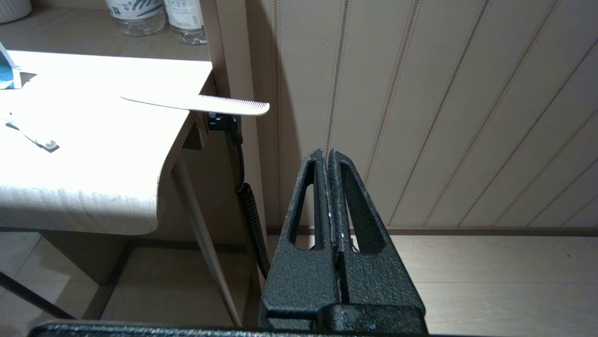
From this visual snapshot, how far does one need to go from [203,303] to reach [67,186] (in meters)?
0.844

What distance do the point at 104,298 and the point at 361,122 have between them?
0.996 meters

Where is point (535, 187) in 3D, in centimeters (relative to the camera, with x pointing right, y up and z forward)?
(75.2, -6.7, 95.6)

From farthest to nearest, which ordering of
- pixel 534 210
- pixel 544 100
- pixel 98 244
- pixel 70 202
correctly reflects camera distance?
pixel 534 210 > pixel 98 244 > pixel 544 100 > pixel 70 202

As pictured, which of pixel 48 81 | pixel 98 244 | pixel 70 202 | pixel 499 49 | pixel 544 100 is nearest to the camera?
pixel 70 202

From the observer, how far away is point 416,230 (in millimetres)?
1165

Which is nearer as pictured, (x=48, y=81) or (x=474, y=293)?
(x=48, y=81)

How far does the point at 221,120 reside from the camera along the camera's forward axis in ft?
1.264

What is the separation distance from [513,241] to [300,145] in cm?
96.6

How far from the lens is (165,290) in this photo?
3.325 ft

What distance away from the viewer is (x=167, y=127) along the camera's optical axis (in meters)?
0.330

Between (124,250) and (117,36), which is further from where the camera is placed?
(124,250)

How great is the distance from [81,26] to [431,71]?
651mm

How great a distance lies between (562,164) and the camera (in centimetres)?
87.1

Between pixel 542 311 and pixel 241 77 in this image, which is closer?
pixel 241 77

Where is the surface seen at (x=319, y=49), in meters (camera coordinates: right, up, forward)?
(0.035, 0.230, 0.590)

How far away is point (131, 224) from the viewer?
288 mm

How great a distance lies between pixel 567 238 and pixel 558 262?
12.3 cm

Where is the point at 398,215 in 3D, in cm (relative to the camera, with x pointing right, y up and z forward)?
(35.2, -17.5, 108.5)

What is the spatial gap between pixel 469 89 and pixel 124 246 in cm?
119.6

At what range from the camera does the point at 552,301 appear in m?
1.025

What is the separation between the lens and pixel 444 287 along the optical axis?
3.432ft

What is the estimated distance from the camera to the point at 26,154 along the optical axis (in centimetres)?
29.4
